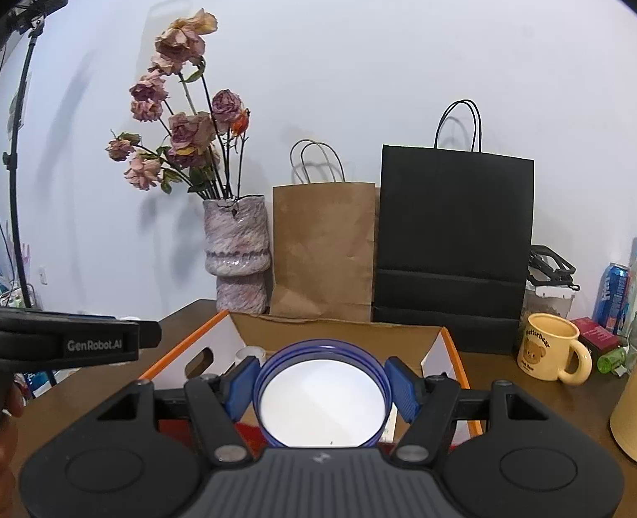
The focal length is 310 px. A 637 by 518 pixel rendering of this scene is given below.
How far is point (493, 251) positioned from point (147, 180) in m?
0.604

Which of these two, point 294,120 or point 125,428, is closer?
point 125,428

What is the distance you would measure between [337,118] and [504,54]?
1.254 feet

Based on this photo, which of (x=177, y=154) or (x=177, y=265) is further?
(x=177, y=265)

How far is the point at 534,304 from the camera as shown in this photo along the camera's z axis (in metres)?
0.428

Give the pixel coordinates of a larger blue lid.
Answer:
(322, 402)

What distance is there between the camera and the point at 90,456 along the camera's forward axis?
40 millimetres

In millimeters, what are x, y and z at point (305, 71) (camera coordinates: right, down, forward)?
(-28, -396, 567)

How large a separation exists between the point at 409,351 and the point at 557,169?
0.465 metres

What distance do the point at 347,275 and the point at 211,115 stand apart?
36.3cm

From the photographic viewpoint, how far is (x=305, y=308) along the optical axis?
0.585 meters

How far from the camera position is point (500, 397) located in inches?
2.82

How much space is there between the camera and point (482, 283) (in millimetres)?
444

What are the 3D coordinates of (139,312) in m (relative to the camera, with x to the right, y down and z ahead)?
(-0.580, 0.160, 0.871)

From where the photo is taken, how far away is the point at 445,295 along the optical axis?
46.8 cm

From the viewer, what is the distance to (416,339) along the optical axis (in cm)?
41.3

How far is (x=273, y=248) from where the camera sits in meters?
0.632

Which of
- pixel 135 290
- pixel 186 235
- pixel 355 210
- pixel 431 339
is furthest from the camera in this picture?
pixel 135 290
